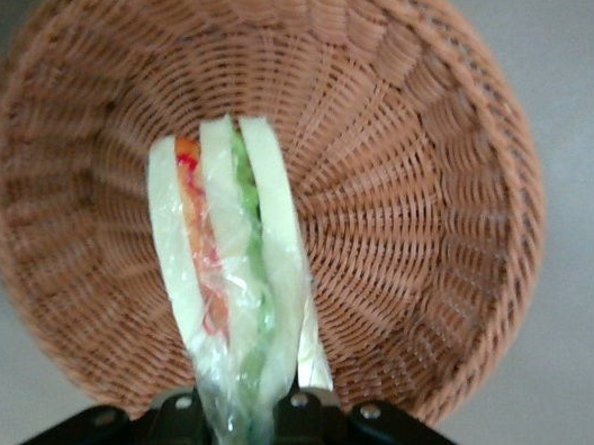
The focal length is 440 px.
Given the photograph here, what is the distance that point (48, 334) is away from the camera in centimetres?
26.3

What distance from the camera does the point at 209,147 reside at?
136 millimetres

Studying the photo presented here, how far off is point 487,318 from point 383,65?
0.137 m

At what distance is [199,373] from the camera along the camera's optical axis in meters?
0.124

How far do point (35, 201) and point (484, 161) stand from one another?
243 millimetres

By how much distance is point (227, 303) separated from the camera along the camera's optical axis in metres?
0.126

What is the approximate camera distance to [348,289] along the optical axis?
264 mm

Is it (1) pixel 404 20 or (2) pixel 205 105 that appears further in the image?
(2) pixel 205 105

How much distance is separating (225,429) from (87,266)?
0.660 ft

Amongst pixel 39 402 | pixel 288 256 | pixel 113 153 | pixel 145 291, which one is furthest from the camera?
pixel 39 402

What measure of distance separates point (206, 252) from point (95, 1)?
14.4 cm

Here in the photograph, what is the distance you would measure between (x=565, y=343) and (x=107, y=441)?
27.5 centimetres

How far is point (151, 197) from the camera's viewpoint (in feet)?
0.434

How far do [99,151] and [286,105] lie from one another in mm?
117

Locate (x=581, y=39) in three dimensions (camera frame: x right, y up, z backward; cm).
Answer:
(14.5, 9.3, -21.6)

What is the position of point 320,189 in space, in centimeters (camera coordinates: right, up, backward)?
(1.3, 1.9, -24.7)

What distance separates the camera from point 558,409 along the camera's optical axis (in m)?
0.288

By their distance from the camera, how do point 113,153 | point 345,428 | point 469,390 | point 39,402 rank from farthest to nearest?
point 39,402, point 113,153, point 469,390, point 345,428

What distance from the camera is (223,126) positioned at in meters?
0.138

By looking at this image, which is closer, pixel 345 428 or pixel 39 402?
pixel 345 428

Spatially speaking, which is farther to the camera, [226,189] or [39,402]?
[39,402]

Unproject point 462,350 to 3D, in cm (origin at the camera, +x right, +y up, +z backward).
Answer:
(8.8, -6.8, -22.8)

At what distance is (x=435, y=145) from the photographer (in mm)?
235
